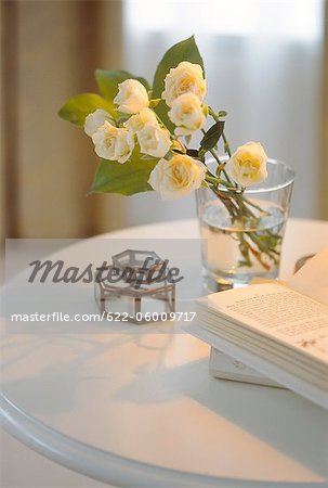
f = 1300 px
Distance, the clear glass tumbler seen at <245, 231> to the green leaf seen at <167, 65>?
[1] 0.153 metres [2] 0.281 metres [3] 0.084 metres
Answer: [1]
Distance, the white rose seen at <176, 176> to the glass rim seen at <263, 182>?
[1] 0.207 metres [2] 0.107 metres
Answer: [1]
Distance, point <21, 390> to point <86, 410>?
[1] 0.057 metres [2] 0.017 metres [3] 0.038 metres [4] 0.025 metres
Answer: [1]
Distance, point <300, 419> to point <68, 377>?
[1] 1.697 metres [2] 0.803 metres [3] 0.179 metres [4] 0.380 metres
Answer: [3]
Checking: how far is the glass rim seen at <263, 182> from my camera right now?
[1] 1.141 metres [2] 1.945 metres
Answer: [1]
